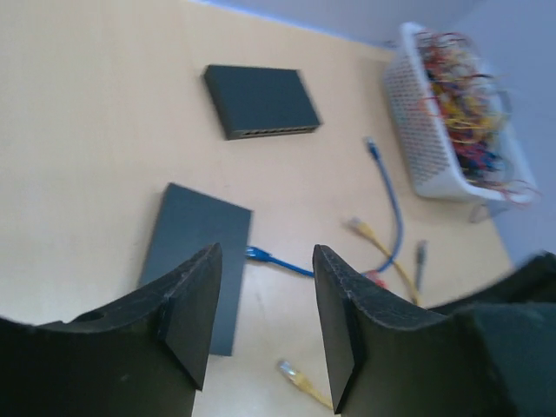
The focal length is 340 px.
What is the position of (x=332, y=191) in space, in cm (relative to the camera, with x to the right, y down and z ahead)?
(7.7, -3.2, 50.4)

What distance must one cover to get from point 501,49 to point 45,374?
886 millimetres

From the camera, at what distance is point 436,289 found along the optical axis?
0.547 m

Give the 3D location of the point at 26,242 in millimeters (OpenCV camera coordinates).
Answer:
(-219, 25, 289)

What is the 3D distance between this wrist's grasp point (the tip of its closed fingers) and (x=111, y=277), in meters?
0.227

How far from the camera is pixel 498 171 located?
0.663m

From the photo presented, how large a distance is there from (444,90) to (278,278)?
459mm

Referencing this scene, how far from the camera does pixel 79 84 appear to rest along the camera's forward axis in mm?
363

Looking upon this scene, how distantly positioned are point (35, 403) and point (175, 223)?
0.303 meters

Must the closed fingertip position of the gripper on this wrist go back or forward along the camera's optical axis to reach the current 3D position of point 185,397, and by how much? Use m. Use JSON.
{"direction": "back", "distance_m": 0.055}

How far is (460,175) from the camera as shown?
0.508m

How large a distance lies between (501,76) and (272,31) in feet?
1.612

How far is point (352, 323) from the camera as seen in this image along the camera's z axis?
0.241 ft

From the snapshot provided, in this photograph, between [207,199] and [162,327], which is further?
[207,199]

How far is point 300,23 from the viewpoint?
61.3cm

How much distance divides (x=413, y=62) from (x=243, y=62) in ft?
0.960

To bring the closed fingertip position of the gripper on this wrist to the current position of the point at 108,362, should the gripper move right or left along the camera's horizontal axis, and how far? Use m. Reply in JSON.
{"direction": "left", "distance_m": 0.022}

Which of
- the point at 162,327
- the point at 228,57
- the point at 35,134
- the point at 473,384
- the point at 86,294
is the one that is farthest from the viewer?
the point at 228,57

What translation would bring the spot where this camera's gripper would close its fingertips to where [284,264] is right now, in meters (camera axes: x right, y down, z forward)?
(0.011, 0.045, 0.257)

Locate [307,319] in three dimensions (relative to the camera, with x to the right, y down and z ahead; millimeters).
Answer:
(32, 126, 405)

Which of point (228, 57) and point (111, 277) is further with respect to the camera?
point (228, 57)

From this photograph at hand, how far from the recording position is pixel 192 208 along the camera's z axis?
1.156 feet

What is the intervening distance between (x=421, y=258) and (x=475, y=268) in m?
0.154

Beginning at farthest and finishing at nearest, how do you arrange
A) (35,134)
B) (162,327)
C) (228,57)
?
(228,57) → (35,134) → (162,327)

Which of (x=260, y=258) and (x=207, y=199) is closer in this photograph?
(x=207, y=199)

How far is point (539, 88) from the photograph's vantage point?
25.56 inches

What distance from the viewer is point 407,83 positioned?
598 mm
